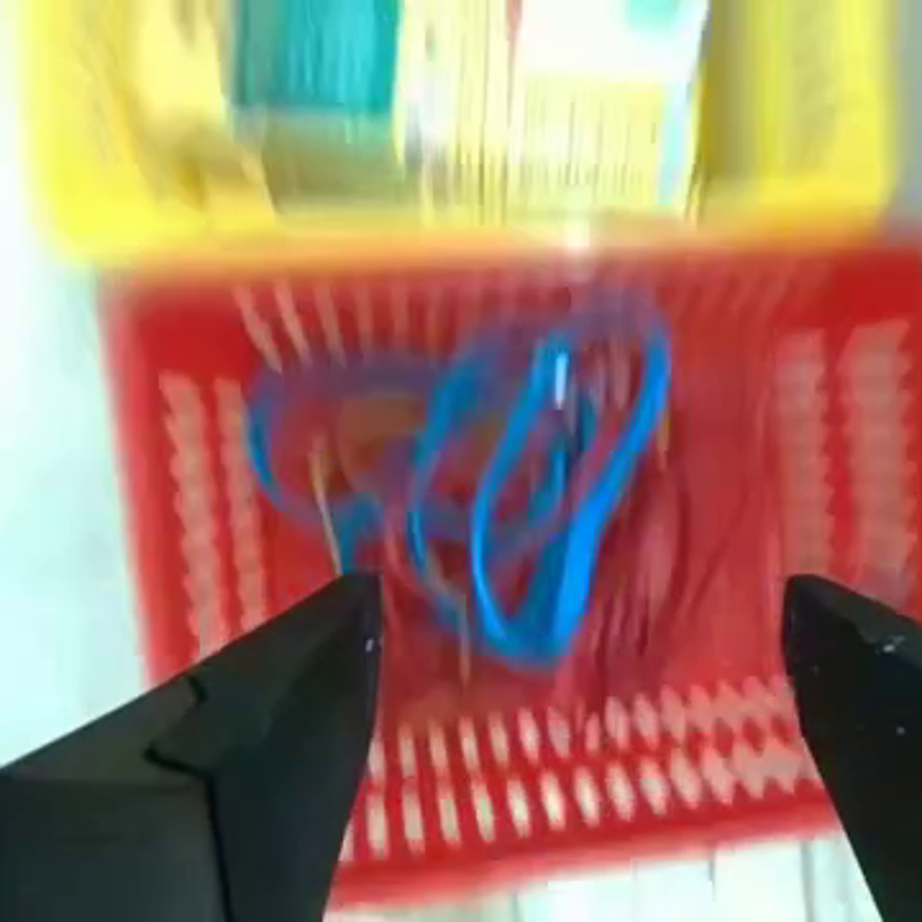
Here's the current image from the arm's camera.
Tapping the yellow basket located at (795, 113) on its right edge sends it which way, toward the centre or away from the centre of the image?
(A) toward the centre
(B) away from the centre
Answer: A
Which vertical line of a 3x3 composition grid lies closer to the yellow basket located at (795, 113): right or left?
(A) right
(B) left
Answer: A
